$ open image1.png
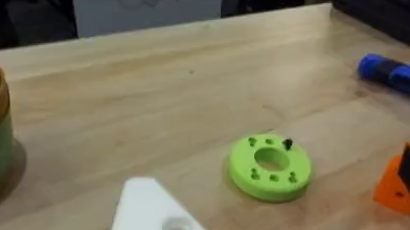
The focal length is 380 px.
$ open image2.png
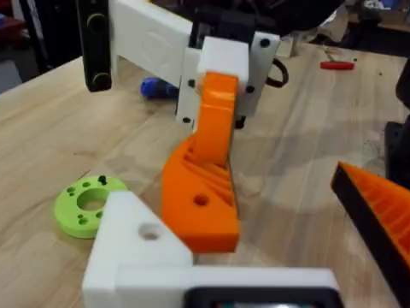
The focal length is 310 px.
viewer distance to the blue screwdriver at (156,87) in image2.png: 59.2 cm
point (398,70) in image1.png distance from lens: 56.9 cm
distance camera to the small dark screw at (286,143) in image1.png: 41.5 cm
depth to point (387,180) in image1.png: 37.3 cm
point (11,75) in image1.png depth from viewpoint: 52.2 cm
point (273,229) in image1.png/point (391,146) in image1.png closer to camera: point (273,229) in image1.png
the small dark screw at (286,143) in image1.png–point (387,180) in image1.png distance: 10.8 cm
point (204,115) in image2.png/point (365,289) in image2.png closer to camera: point (204,115) in image2.png
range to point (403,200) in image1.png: 37.2 cm
